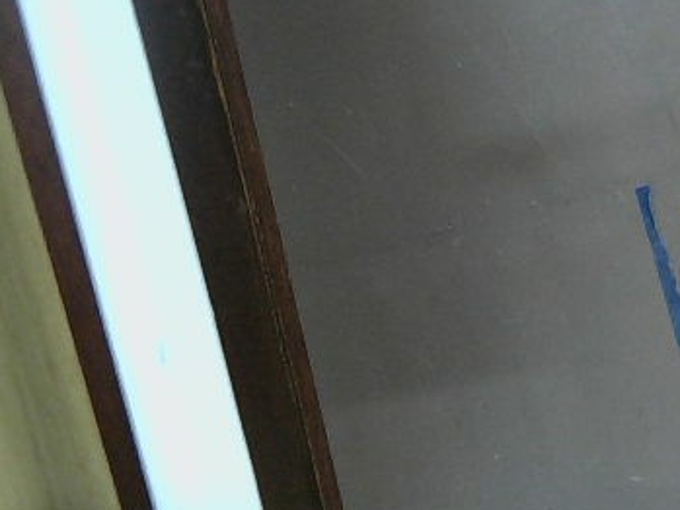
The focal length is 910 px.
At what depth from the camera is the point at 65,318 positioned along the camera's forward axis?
152 millimetres

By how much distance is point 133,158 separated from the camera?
12.2 cm

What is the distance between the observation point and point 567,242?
0.819 feet

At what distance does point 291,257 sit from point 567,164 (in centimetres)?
9.3

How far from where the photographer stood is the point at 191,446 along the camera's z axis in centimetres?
12.1

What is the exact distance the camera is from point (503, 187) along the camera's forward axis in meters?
0.254

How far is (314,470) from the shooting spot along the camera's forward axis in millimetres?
289

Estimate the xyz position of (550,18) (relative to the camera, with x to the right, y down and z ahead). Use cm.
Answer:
(5.7, -6.4, 23.9)

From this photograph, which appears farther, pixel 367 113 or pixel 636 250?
pixel 367 113

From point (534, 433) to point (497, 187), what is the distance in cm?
7.4

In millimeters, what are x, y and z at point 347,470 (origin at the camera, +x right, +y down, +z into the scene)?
(3, 70, 296)

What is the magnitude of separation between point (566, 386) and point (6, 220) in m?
0.168

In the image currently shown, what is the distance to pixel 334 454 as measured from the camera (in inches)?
11.69

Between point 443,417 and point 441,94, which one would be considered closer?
point 441,94

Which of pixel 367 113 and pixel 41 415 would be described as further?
pixel 367 113

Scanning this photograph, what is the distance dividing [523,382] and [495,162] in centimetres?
6.6

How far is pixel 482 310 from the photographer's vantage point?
26.5 centimetres

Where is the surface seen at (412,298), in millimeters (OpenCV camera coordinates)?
(22, 13, 273)

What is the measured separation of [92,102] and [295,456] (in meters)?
0.182

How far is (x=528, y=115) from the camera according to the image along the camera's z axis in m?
0.247

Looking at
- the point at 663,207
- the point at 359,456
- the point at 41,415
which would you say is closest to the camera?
the point at 41,415

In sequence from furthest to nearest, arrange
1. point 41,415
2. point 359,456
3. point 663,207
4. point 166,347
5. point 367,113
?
point 359,456
point 367,113
point 663,207
point 41,415
point 166,347

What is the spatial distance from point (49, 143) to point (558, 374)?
0.161 metres
